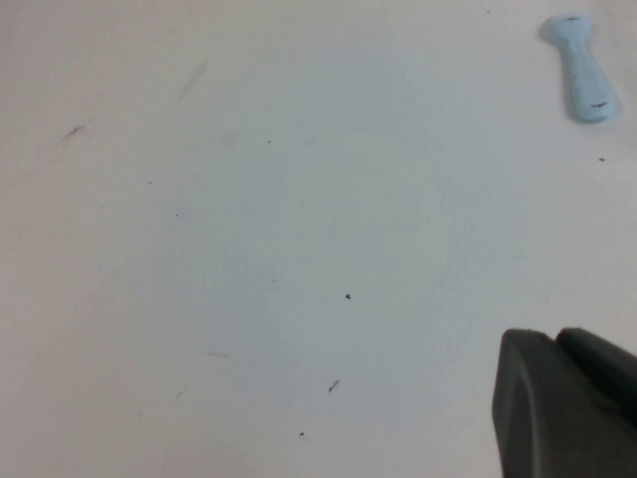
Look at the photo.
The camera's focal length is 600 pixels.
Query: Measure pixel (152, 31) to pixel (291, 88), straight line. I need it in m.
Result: 0.195 m.
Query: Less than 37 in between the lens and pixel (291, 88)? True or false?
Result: True.
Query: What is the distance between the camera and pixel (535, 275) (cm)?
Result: 26.8 cm.
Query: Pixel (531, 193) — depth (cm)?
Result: 30.7 cm.
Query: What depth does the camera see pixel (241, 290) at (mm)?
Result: 296 mm.
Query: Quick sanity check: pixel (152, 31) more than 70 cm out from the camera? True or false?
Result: False.
